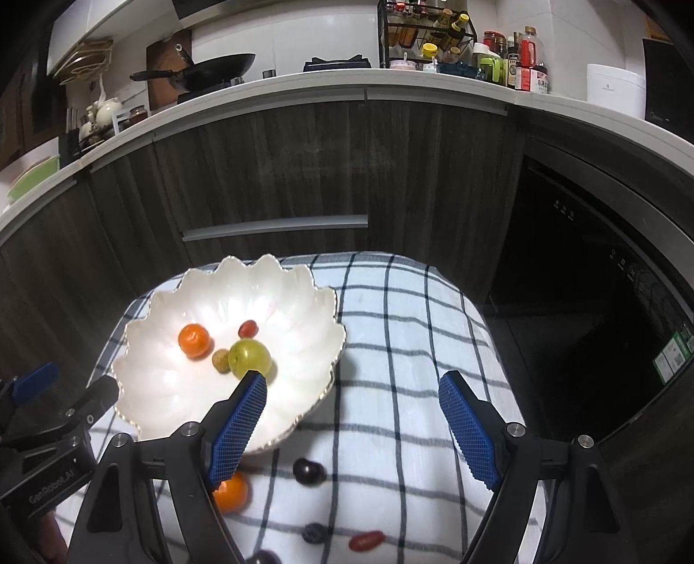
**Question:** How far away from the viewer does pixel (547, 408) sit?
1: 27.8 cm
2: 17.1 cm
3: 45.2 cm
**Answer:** 3

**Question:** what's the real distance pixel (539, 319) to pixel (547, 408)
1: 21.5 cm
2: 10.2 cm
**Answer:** 1

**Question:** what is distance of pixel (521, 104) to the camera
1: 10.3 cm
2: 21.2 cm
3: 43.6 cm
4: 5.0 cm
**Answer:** 3

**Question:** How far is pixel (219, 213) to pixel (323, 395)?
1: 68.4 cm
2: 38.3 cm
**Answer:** 1

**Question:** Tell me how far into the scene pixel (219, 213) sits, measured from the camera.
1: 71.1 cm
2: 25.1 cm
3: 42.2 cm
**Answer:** 1

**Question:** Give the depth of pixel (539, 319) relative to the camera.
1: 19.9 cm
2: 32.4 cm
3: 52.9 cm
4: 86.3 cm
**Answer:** 3

